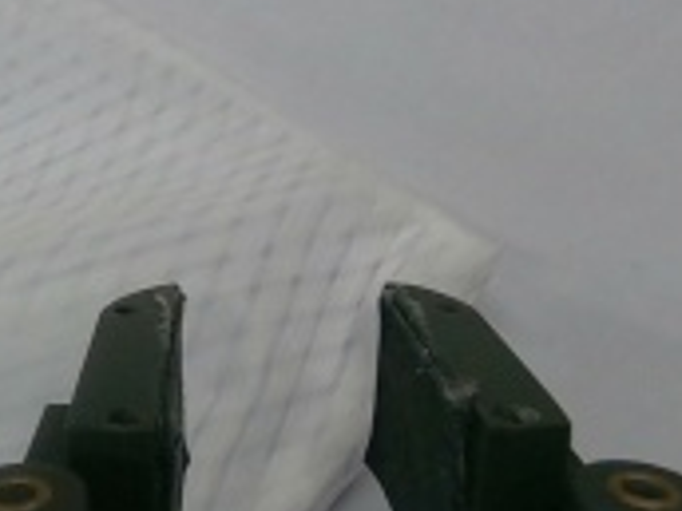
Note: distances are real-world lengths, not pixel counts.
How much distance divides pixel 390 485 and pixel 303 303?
3.5cm

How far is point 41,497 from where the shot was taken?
2.55 inches

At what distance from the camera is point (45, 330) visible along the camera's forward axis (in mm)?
127

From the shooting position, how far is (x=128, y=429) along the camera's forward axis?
2.77 inches

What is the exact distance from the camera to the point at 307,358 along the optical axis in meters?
0.12

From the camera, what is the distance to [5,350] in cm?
12.5

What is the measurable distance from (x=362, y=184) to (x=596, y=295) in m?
0.04

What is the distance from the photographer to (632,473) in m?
0.07

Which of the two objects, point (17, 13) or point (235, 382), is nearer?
point (235, 382)

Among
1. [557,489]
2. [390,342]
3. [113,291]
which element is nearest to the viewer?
[557,489]

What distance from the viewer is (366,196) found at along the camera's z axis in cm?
14.3

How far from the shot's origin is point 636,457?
0.13 m

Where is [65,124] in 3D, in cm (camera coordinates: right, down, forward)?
(-5.2, -2.5, 16.0)

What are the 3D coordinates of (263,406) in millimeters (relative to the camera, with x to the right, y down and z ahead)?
(-11, 20, 114)

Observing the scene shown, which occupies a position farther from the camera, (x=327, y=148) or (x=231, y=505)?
(x=327, y=148)

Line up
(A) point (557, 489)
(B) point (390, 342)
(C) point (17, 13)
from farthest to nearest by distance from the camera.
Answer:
(C) point (17, 13), (B) point (390, 342), (A) point (557, 489)

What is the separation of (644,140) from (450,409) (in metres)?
0.10

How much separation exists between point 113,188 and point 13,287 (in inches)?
1.00

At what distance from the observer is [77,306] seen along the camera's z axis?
0.13 m

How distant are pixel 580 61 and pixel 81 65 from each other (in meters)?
0.09

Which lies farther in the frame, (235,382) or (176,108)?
(176,108)

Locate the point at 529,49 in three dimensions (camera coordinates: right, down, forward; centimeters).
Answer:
(3.4, -3.8, 16.9)

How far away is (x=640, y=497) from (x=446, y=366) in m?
0.02
